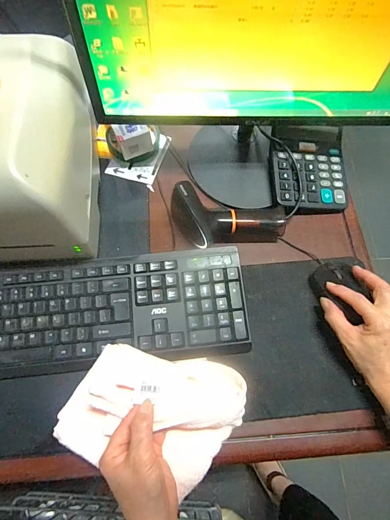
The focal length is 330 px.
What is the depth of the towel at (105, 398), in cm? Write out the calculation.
Edge pixels: (82, 378), (228, 438)
Actual size ≈ 16.9 cm
Apparent size = √((228 − 82)² + (438 − 378)²) = 158 px
Depth = focal length × actual size ÷ apparent size = 330 × 16.9 ÷ 158 = 35.3 cm
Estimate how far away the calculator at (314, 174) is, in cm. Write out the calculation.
Edge pixels: (308, 125), (308, 213)
Actual size ≈ 13.4 cm
Apparent size = 213 − 125 = 88 px
Depth = focal length × actual size ÷ apparent size = 330 × 13.4 ÷ 88 = 50.2 cm
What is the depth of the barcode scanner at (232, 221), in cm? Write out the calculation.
Edge pixels: (170, 203), (283, 234)
Actual size ≈ 16.3 cm
Apparent size = √((283 − 170)² + (234 − 203)²) = 117 px
Depth = focal length × actual size ÷ apparent size = 330 × 16.3 ÷ 117 = 46.0 cm
